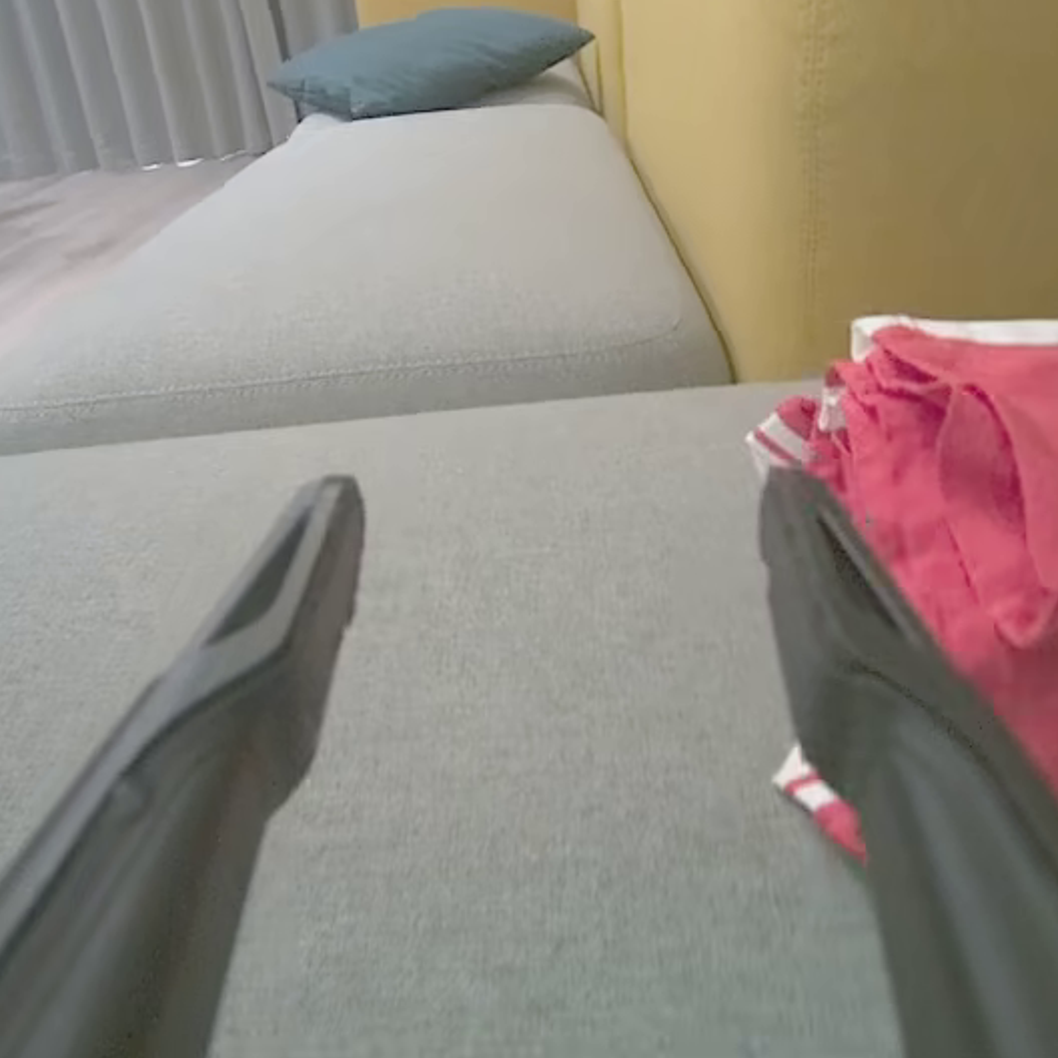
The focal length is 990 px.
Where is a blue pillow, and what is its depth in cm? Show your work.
Position in the image: (425, 63)
Opposite edges: (296, 99), (572, 24)
Apparent size = √((572 − 296)² + (99 − 24)²) = 286 px
True size ≈ 53.2 cm
Depth = focal length × true size / apparent size = 990 × 53.2 / 286 = 184.2 cm
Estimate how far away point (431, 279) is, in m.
0.745
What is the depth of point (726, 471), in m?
0.392
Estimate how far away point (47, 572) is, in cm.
37.0
